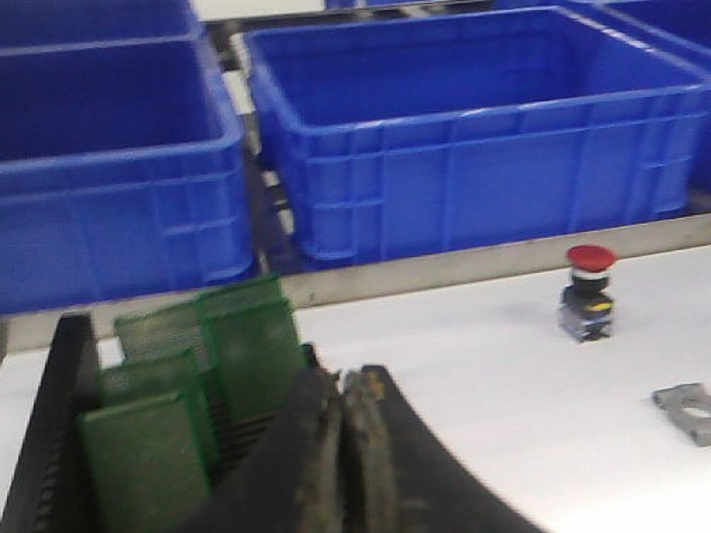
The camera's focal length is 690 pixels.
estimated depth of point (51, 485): 326 millimetres
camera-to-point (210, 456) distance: 426 millimetres
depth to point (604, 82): 824 millimetres
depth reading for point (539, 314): 632 millimetres
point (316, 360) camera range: 518 millimetres
